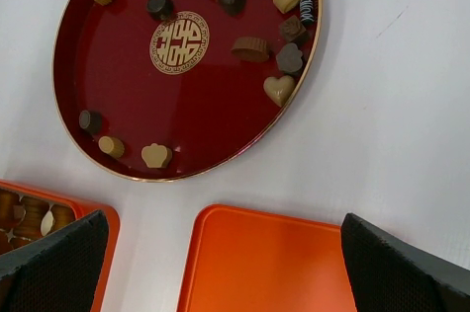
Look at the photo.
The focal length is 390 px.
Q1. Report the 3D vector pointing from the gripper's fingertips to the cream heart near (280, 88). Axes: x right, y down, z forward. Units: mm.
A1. (47, -94, 193)

